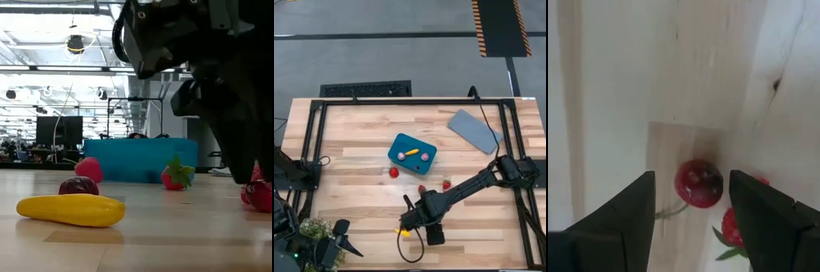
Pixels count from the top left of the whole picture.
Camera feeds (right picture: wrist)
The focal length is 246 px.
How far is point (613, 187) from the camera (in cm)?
14.0
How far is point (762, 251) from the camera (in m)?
0.08
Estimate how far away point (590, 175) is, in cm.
13.9
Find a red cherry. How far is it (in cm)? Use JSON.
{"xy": [698, 182], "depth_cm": 11.4}
